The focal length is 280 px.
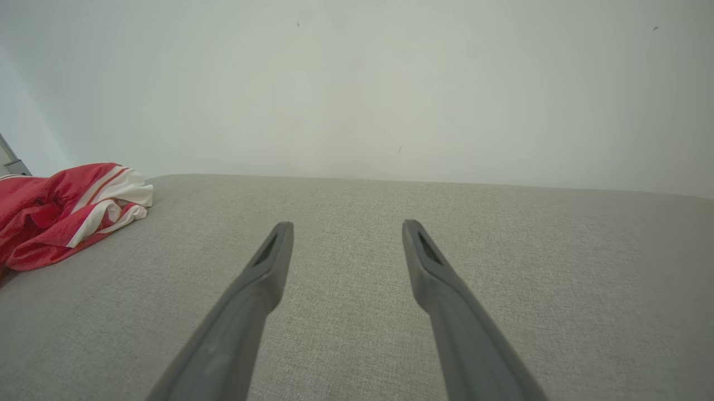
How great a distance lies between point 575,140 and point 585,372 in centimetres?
46.0

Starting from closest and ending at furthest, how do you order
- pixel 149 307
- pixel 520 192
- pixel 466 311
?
pixel 466 311, pixel 149 307, pixel 520 192

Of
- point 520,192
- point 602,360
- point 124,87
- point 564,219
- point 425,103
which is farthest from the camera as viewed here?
point 124,87

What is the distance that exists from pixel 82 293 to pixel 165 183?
321 millimetres

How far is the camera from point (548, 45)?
42.3 centimetres

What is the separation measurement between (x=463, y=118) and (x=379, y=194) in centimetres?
25.5

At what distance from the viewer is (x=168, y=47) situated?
0.600 metres

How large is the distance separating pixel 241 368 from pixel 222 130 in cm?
73.6

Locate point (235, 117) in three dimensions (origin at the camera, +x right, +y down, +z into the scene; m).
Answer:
(-0.293, -0.250, 0.647)

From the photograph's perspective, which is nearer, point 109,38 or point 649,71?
point 649,71

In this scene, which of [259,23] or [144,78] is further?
[144,78]

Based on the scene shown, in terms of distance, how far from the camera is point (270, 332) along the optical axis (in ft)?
0.731

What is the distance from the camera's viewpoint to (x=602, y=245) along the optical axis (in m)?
0.271

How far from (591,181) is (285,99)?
2.087 feet

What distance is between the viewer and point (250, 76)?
0.586 m

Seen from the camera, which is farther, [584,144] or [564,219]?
[584,144]

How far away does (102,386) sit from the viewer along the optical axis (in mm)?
204

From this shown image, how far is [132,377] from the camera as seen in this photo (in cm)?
20.7

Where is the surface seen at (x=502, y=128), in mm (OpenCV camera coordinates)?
(269, -174, 505)

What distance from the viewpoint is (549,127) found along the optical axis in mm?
483

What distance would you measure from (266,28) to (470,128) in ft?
1.457

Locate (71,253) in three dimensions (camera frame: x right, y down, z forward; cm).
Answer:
(-38.3, 4.2, 34.5)

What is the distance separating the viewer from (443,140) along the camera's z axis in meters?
0.545
